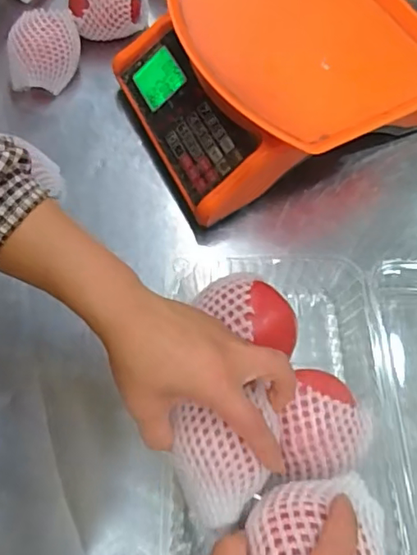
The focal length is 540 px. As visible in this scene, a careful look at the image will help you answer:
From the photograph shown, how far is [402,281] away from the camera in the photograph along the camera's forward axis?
0.535 m

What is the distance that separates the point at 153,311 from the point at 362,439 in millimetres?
194

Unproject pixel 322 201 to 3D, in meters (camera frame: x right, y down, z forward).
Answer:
(0.119, -0.087, 0.581)

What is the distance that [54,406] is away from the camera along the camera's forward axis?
20.21 inches

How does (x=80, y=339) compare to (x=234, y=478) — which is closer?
(x=234, y=478)

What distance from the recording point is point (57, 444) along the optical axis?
505 mm

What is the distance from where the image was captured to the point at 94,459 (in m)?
0.498

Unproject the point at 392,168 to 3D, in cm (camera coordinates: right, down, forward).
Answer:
(20.0, -12.6, 59.8)

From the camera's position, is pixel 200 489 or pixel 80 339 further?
pixel 80 339

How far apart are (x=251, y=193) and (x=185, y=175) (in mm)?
73

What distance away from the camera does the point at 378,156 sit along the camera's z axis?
601 millimetres

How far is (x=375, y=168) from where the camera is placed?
1.957 ft

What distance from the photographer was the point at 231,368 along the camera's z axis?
37.6 centimetres

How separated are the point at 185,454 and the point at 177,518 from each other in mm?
113

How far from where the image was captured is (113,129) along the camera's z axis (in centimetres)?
60.8

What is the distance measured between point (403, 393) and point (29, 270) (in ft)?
1.132

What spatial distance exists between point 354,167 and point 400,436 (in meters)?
0.267

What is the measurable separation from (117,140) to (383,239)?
12.05 inches

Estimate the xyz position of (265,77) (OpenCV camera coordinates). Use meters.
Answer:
(0.054, -0.196, 0.499)

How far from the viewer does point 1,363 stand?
1.721 ft
